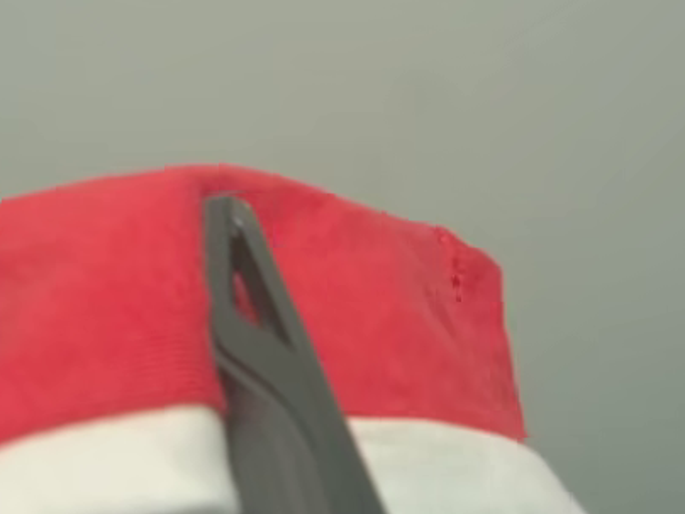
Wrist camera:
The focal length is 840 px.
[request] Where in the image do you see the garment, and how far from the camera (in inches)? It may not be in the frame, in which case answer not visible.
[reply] column 29, row 340, 3.0 inches
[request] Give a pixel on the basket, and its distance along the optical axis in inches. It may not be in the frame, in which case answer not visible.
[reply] not visible
